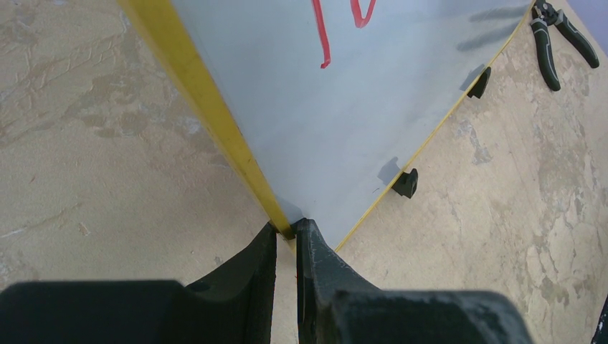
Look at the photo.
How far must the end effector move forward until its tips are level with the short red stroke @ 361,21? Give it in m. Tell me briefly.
Around 0.011 m forward.

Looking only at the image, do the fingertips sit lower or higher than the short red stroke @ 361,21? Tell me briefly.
In the image, the fingertips appear lower than the short red stroke @ 361,21.

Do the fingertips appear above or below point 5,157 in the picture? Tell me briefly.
In the picture, the fingertips are below point 5,157.

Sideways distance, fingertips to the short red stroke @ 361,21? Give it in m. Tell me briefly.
Just about 0.023 m right.

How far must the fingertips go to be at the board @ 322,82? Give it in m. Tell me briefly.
0.078 m away.

